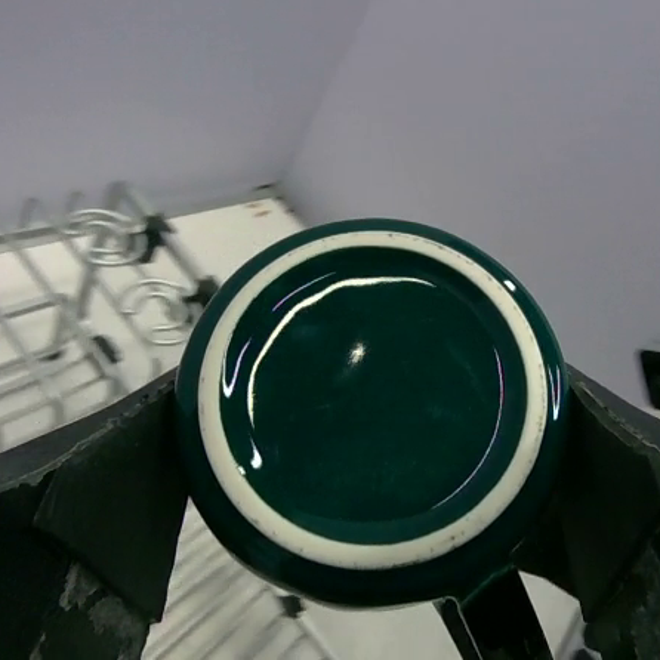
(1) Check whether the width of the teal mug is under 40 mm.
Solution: No.
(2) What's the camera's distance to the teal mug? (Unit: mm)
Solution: 123
